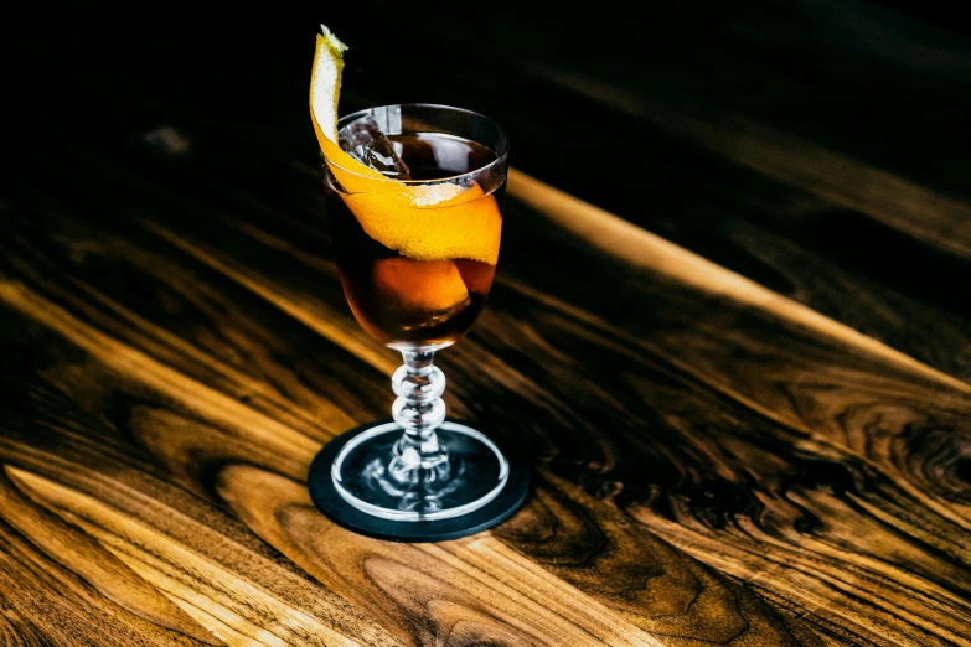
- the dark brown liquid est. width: 6.3cm
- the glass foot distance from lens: 77.4cm
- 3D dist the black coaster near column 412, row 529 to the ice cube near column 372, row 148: 15.2cm
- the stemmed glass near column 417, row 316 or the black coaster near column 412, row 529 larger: The stemmed glass
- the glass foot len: 7.4cm
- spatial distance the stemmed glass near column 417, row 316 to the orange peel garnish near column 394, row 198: 5.3cm
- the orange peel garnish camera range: 69.7cm
